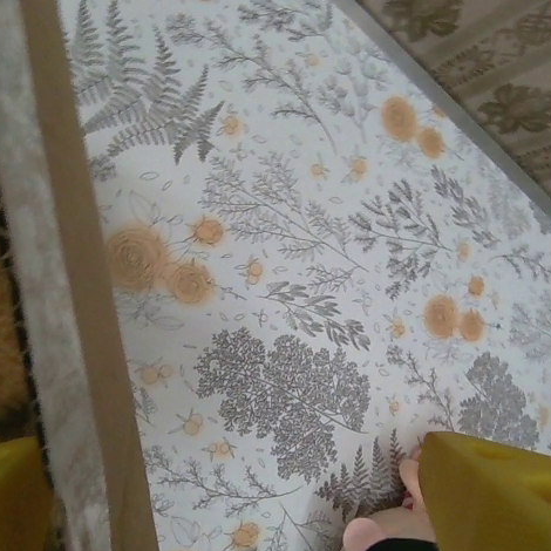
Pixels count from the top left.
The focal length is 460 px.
The separation between the fingertips and the plush toy near column 395, row 534 measures 29.6 cm.
